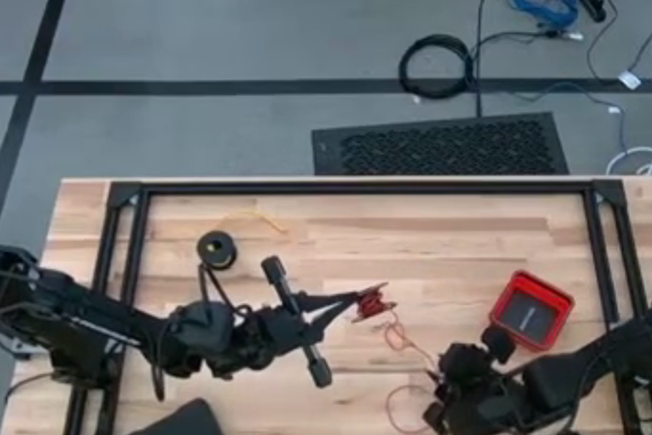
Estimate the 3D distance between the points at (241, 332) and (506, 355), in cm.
40.9
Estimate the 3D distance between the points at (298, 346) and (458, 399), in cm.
29.9
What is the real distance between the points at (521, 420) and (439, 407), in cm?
13.9
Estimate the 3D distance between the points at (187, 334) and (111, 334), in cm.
11.0
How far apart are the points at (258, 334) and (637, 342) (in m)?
0.455
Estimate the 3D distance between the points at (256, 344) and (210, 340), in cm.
8.0
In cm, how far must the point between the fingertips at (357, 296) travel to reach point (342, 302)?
2.3
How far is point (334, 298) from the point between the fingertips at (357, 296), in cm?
3.2
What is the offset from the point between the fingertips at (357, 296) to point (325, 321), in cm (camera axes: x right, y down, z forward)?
-4.2, 3.2, -1.3
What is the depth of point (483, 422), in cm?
76.9
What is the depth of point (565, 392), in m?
0.749
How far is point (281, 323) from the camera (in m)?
0.725
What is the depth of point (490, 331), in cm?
92.6
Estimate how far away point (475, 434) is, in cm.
77.4
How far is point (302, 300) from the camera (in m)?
0.774
